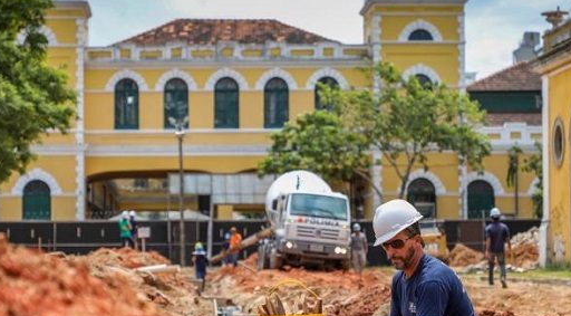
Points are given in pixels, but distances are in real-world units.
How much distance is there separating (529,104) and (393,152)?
44.1ft

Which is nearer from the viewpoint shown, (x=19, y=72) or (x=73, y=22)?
(x=19, y=72)

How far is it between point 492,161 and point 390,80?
838 cm

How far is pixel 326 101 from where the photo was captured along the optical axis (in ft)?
187

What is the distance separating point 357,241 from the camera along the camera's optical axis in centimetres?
3952

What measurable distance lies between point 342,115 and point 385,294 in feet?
119

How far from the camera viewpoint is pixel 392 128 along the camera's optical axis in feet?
183

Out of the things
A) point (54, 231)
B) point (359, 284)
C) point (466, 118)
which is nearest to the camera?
point (359, 284)

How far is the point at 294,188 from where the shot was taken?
40.6m

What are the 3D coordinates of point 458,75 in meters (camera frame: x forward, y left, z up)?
(61.60, -7.93, 3.78)

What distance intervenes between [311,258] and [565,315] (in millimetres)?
18550

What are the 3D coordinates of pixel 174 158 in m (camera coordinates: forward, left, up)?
(60.95, 5.05, 0.00)

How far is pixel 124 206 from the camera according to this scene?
74795mm

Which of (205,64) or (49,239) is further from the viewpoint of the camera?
(205,64)

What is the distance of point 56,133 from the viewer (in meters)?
59.7

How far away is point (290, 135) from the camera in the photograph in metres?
56.4

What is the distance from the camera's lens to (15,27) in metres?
33.3

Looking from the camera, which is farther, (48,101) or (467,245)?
(467,245)

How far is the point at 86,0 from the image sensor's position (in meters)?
59.8

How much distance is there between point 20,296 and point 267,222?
42.0 metres

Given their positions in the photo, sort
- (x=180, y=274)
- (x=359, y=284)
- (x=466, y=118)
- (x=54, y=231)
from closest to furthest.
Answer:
1. (x=359, y=284)
2. (x=180, y=274)
3. (x=54, y=231)
4. (x=466, y=118)

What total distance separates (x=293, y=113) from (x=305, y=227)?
81.8ft

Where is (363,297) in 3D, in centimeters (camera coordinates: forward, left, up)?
(2101, -121, -218)
